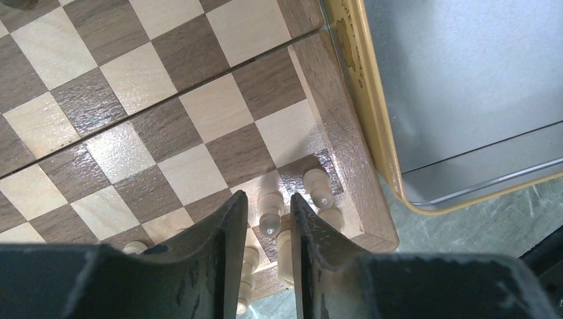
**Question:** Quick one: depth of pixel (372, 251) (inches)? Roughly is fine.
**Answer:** 7 inches

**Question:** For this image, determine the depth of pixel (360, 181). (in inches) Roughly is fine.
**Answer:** 7 inches

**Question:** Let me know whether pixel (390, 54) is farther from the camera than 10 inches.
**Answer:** no

